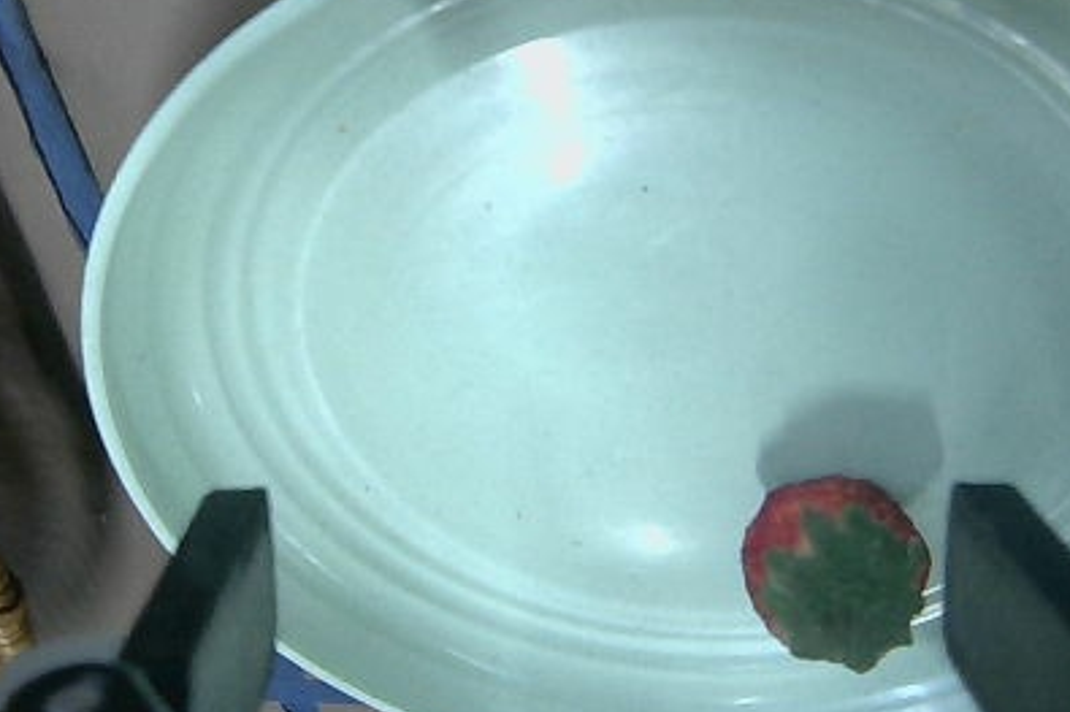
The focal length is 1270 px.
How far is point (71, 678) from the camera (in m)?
0.102
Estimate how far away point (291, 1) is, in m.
0.161
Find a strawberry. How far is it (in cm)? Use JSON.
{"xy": [835, 559], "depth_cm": 21.2}
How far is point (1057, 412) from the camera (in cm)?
21.1
